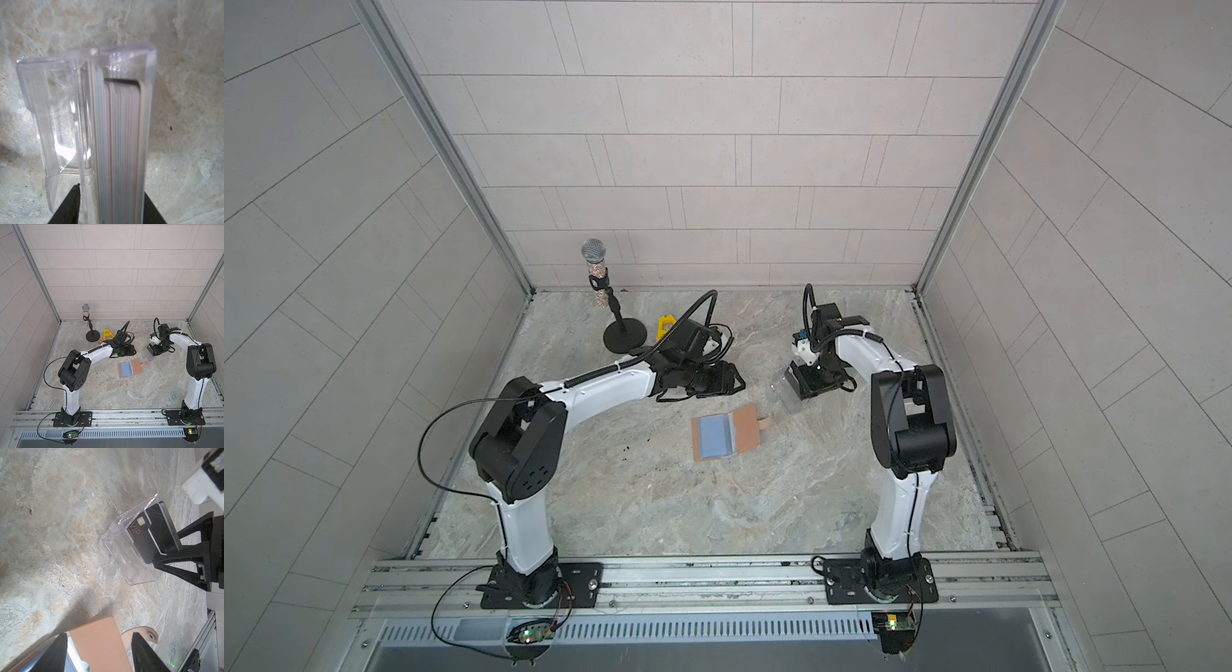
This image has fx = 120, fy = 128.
how far is the holder at (93, 651) off the gripper centerline, left or right? Tell me briefly.
0.4 inches left to line up with the holder at (93, 651).

How far back from the lens is the black VIP card at (146, 533)? Tell me briefly.
Roughly 7.1 inches from the viewpoint.

Approach-axis distance from fingertips to the holder at (93, 651), please. Answer in a sentence.
The holder at (93, 651) is 1.5 inches ahead.

Camera view: the black VIP card at (146, 533) left or right of the gripper? Tell me briefly.
My answer: right.

